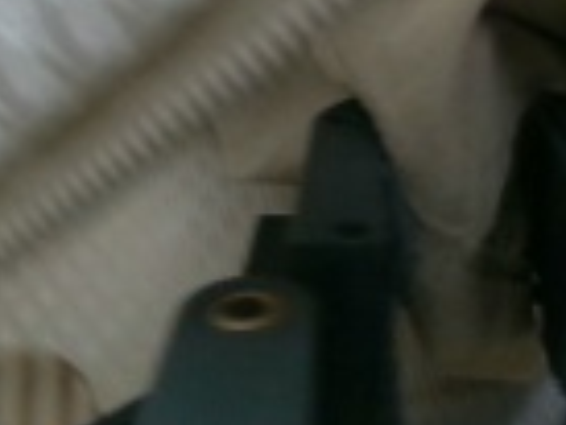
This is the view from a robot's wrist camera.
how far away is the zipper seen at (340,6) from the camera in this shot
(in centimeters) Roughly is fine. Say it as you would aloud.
nine centimetres
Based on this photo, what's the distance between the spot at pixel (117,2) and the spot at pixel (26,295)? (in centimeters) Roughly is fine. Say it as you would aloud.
four centimetres
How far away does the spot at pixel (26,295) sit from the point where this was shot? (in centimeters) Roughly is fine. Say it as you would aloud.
eleven centimetres
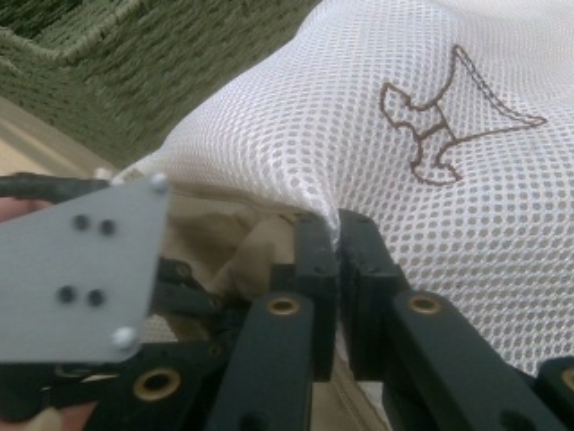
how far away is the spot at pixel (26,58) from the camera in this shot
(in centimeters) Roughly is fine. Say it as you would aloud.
twenty-four centimetres
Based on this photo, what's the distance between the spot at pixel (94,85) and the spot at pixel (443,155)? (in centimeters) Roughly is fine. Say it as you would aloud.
twenty centimetres
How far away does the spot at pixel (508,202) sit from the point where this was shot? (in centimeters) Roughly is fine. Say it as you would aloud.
fourteen centimetres
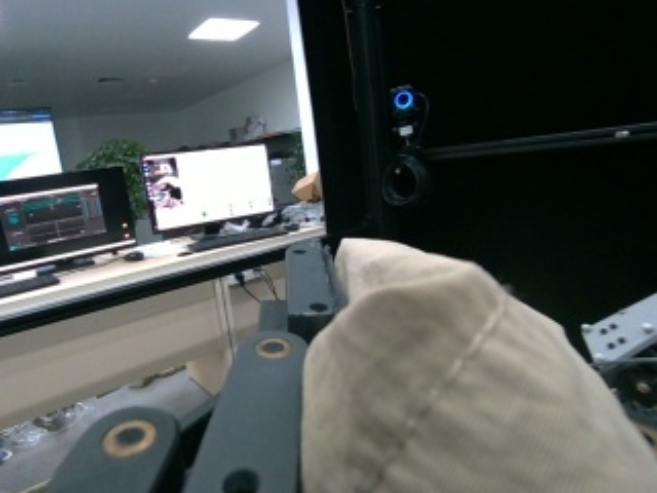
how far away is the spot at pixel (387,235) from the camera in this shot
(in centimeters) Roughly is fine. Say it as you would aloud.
one hundred fifty-seven centimetres
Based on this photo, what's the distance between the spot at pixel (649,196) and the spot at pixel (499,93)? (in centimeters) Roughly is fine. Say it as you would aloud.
forty-four centimetres
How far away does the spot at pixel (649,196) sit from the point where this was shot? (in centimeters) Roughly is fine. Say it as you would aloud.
one hundred seven centimetres
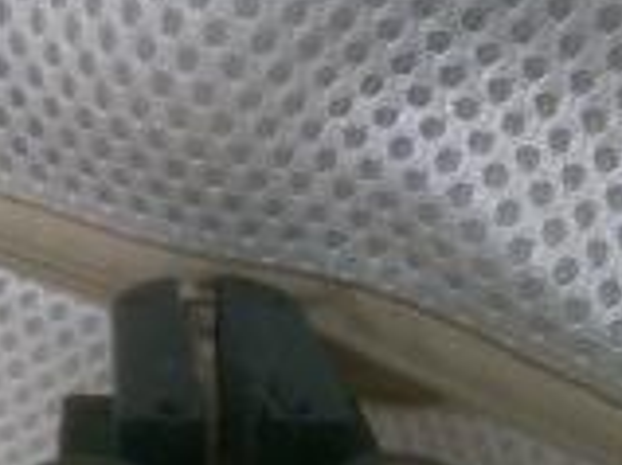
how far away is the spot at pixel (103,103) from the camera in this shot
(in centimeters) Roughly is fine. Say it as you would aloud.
eleven centimetres
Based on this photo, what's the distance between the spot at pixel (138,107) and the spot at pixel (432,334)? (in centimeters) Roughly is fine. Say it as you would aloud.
five centimetres
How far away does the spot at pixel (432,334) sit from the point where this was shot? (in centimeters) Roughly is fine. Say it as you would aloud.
ten centimetres
